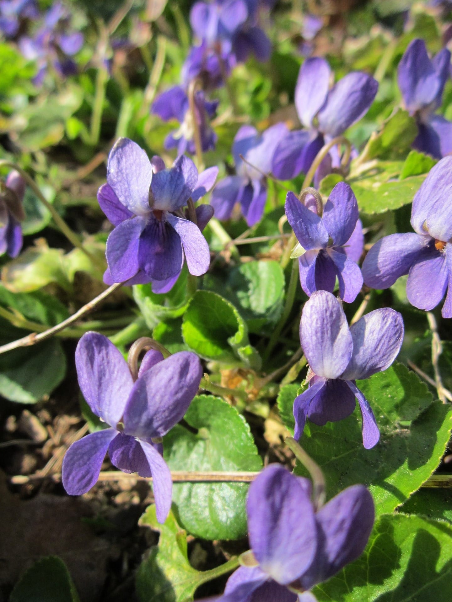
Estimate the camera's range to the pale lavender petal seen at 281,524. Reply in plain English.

In this image, the depth of the pale lavender petal seen at 281,524 is roughly 2.7 in.

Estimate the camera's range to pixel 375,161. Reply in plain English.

In this image, the depth of pixel 375,161 is roughly 4.8 in.

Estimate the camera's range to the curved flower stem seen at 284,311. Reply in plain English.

In this image, the depth of the curved flower stem seen at 284,311 is roughly 4.2 in.

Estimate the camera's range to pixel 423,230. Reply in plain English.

In this image, the depth of pixel 423,230 is roughly 3.6 in.

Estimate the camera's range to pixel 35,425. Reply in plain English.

In this image, the depth of pixel 35,425 is roughly 5.1 in.

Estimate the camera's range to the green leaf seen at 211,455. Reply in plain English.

In this image, the depth of the green leaf seen at 211,455 is roughly 4.1 in.

